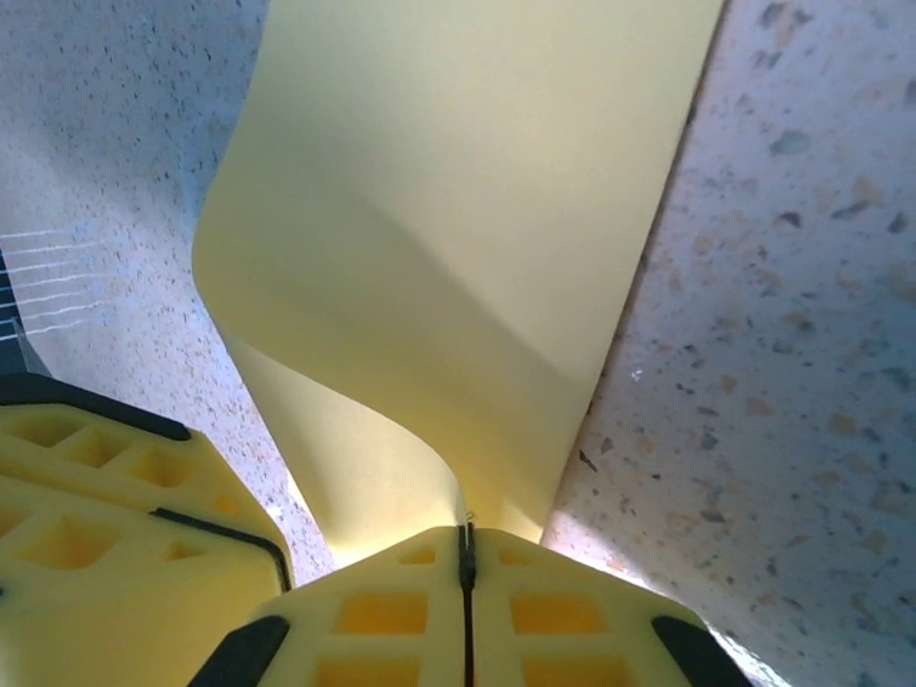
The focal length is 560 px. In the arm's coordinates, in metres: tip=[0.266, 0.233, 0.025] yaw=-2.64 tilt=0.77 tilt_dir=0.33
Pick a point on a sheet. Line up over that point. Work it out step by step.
Sheet: at (458, 258)
Going straight down, the gripper lands at: (526, 515)
Error right in the image ≈ -0.013 m
Error up in the image ≈ 0.046 m
Image right, in the arm's axes = (cos(yaw), sin(yaw)) = (cos(-2.64), sin(-2.64)) = (-0.877, -0.481)
Image up, in the arm's axes = (-sin(yaw), cos(yaw)) = (0.481, -0.877)
Move = error right × image right + error up × image up = -0.013 × (-0.877, -0.481) + 0.046 × (0.481, -0.877) = (0.034, -0.034) m
New position = tip + move = (0.266, 0.233) + (0.034, -0.034) = (0.300, 0.199) m
Length of the move = √(0.034² + (-0.034)²) = 0.048 m
Lined up before moving (within 0.02 m)? 0.048 ≥ 0.02, so no
